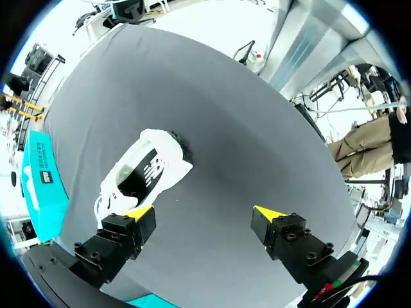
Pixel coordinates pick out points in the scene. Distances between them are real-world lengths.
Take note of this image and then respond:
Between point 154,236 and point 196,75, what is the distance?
0.386 meters

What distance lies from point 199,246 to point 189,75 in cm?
39.3

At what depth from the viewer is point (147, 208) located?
0.315 feet

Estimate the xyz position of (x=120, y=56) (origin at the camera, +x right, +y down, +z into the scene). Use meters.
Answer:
(-0.297, -0.358, 0.308)

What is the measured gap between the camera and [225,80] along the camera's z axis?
28.0 centimetres

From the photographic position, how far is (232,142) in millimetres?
265

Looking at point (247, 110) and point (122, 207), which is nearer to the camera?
point (122, 207)

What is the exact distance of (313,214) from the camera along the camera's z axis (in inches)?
9.64

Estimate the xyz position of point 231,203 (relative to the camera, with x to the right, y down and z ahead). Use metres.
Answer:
(0.052, 0.092, 0.254)

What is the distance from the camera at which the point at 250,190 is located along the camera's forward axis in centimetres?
25.6

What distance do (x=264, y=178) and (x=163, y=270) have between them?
329 millimetres

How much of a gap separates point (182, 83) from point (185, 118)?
0.093 metres

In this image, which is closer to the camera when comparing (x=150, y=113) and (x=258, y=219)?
(x=258, y=219)

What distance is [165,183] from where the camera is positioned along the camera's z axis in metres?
0.194

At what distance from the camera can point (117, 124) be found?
0.277 metres

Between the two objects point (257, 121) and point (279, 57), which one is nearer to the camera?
point (257, 121)

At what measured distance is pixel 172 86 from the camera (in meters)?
0.282
